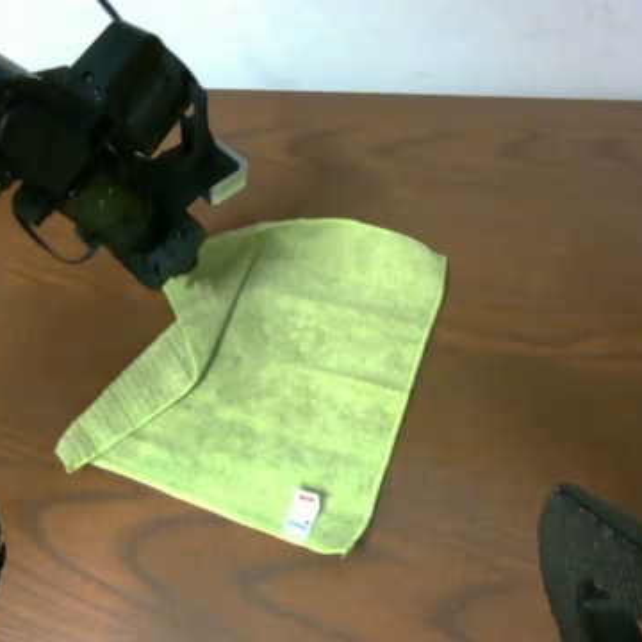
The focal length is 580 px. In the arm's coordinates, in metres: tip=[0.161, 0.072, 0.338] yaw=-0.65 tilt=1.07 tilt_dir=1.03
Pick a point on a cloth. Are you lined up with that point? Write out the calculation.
Cloth: pixel (252, 412)
Going straight down, the gripper lands: below the image
Gap right in the image ≈ -0.074 m
Gap up in the image ≈ 0.197 m
Image right, in the arm's axes = (cos(yaw), sin(yaw)) = (cos(-0.65), sin(-0.65)) = (0.796, -0.605)
Image up, in the arm's axes = (-sin(yaw), cos(yaw)) = (0.605, 0.796)
Move = gap right * image right + gap up * image up = -0.074 * (0.796, -0.605) + 0.197 * (0.605, 0.796) = (0.060, 0.202) m
Goal = tip + move = (0.161, 0.072) + (0.060, 0.202) = (0.221, 0.274) m
Length of the move = sqrt(0.060^2 + 0.202^2) = 0.211 m
Lined up (within 0.02 m)? 0.211 >= 0.02, so no
